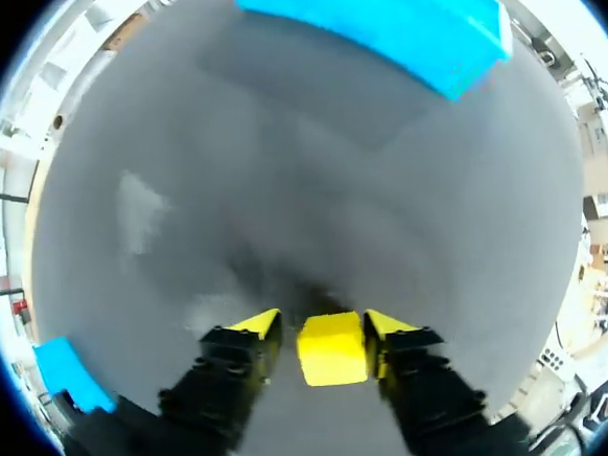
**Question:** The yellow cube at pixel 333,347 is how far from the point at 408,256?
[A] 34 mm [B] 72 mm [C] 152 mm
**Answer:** B

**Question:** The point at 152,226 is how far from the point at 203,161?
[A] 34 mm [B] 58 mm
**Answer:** B

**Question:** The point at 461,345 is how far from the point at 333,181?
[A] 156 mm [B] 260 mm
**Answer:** A

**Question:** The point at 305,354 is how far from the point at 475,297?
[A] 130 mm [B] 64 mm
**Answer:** A

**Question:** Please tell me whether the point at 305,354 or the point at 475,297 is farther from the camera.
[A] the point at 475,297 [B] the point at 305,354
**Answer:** A

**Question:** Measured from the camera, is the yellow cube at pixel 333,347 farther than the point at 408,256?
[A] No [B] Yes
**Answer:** A

